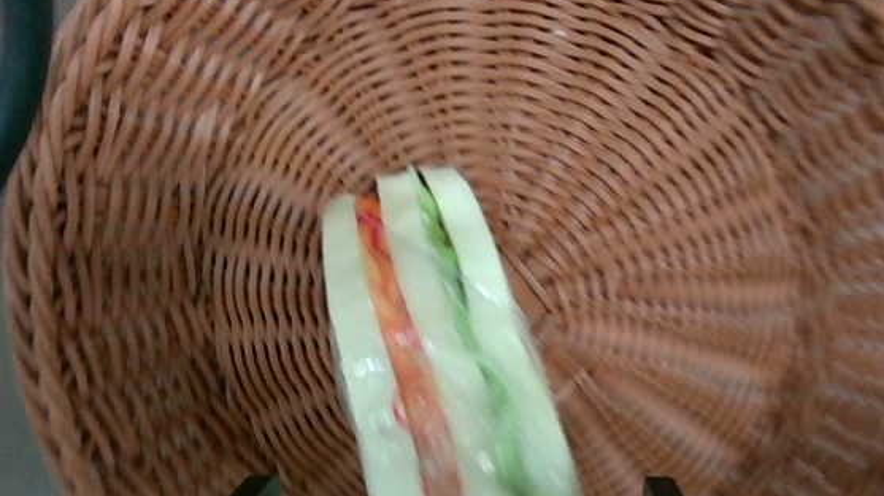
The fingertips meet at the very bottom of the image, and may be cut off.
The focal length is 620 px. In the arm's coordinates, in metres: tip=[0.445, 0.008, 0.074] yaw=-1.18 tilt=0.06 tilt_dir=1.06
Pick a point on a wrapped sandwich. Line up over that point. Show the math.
Wrapped sandwich: pixel (462, 457)
Where the gripper would land: (466, 487)
Offset right in the image ≈ 0.002 m
Offset up in the image ≈ 0.016 m
Image right, in the arm's axes = (cos(yaw), sin(yaw)) = (cos(-1.18), sin(-1.18)) = (0.381, -0.925)
Image up, in the arm's axes = (-sin(yaw), cos(yaw)) = (0.925, 0.381)
Move = offset right × image right + offset up × image up = 0.002 × (0.381, -0.925) + 0.016 × (0.925, 0.381) = (0.016, 0.004) m
Goal = tip + move = (0.445, 0.008) + (0.016, 0.004) = (0.461, 0.012) m
Length of the move = √(0.016² + 0.004²) = 0.016 m
Lined up before moving (within 0.02 m)? 0.016 < 0.02, so yes
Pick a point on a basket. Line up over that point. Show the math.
Basket: pixel (761, 221)
Where the gripper would land: (466, 487)
Offset right in the image ≈ 0.099 m
Offset up in the image ≈ 0.069 m
Image right, in the arm's axes = (cos(yaw), sin(yaw)) = (cos(-1.18), sin(-1.18)) = (0.381, -0.925)
Image up, in the arm's axes = (-sin(yaw), cos(yaw)) = (0.925, 0.381)
Move = offset right × image right + offset up × image up = 0.099 × (0.381, -0.925) + 0.069 × (0.925, 0.381) = (0.102, -0.065) m
Goal = tip + move = (0.445, 0.008) + (0.102, -0.065) = (0.547, -0.057) m
Length of the move = √(0.102² + (-0.065)²) = 0.121 m
Lined up before moving (within 0.02 m)? 0.121 ≥ 0.02, so no
